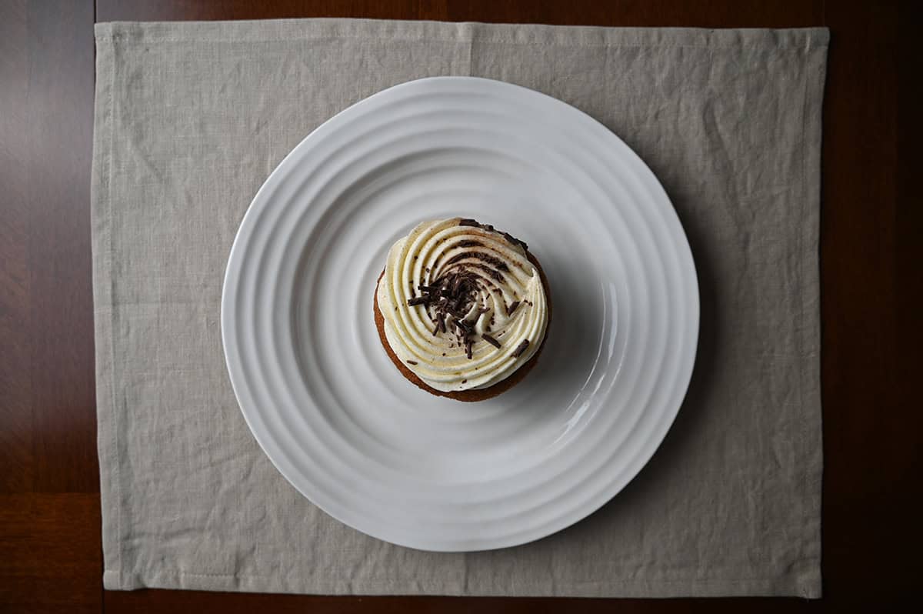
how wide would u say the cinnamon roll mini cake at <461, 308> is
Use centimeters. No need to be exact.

10

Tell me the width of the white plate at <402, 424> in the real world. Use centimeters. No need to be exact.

28

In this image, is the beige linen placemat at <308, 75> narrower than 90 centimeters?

yes

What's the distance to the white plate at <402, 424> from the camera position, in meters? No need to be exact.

0.48

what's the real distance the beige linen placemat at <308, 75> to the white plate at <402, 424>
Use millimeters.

217

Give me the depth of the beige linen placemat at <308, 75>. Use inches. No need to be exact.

19

